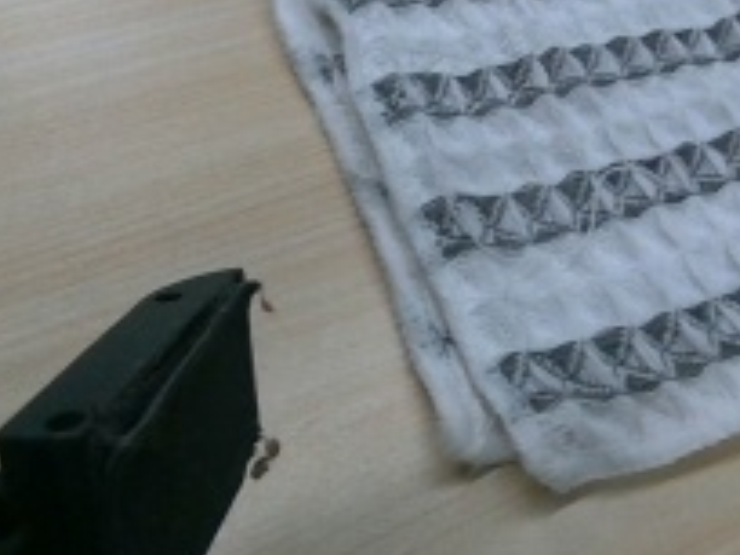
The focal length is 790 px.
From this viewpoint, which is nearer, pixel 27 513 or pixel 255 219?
pixel 27 513

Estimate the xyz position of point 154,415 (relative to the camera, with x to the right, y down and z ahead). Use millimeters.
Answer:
(-19, 12, 74)

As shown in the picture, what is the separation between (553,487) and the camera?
0.419ft

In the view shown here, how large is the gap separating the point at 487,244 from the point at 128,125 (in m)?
0.075

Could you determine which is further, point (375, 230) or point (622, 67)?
point (622, 67)

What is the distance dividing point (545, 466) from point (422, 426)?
0.022m

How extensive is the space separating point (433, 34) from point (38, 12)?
8.7 cm

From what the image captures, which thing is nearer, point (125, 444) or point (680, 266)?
point (125, 444)

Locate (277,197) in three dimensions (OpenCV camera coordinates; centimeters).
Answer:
(-1.7, -1.6, 15.6)

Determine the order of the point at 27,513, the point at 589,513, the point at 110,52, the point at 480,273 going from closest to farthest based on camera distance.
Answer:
the point at 27,513, the point at 589,513, the point at 480,273, the point at 110,52

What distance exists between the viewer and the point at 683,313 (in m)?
0.149

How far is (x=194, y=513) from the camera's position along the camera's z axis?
0.273 feet

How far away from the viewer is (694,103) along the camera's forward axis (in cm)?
18.2

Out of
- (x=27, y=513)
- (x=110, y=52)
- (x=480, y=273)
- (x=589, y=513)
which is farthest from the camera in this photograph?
(x=110, y=52)

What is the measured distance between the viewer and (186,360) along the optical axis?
0.267 feet

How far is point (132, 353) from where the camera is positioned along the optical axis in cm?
8.0

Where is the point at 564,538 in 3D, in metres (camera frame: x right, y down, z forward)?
(0.031, 0.042, 0.124)

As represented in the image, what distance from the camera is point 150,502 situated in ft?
0.241

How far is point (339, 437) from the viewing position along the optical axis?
0.429 ft

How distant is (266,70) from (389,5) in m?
0.038

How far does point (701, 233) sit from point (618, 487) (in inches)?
2.44

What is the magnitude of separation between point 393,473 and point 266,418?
0.022m

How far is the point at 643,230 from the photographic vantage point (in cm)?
15.9
